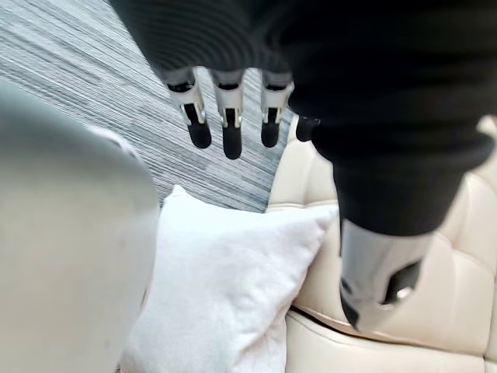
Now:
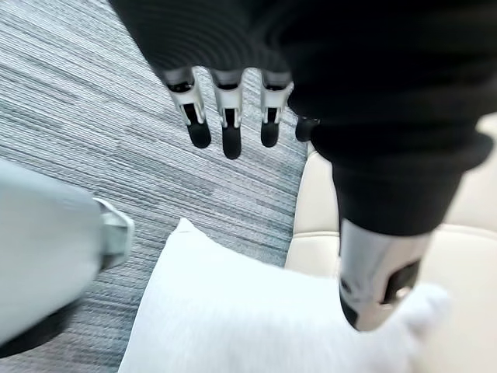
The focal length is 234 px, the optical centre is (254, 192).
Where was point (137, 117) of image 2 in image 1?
[148, 100]
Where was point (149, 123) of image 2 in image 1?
[158, 105]
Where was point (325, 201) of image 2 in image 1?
[293, 182]
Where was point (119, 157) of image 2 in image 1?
[133, 132]
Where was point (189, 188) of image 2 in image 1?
[188, 162]
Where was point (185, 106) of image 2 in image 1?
on the gripper
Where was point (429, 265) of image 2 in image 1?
hidden
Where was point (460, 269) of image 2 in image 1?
hidden
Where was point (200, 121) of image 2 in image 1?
on the gripper
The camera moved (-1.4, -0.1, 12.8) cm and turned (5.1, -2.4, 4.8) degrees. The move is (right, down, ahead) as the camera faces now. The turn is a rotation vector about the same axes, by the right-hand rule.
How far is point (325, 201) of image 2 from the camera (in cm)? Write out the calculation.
In image 1: (293, 182)
Lens distortion: small
Without the rotation = (293, 182) rotated by (-5.1, 2.4, -4.8) degrees = (303, 199)
Disparity in x = 303 - 325 = -22 px
Pixels from centre = 303 - 254 = 49 px
Depth = (focal length * move right - pixels from centre * move ahead) / disparity = (234 * (-1.4) - 49 * 12.8) / (-22) = (-327.6 - 627.2) / (-22) = -954.8 / (-22) = 43.4 cm
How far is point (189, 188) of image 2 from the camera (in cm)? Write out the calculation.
In image 1: (188, 162)
Lens distortion: small
Without the rotation = (188, 162) rotated by (-5.1, 2.4, -4.8) degrees = (197, 188)
Disparity in x = 197 - 189 = 8 px, too small to triangulate
Depth by eye ≈ 49.0 cm
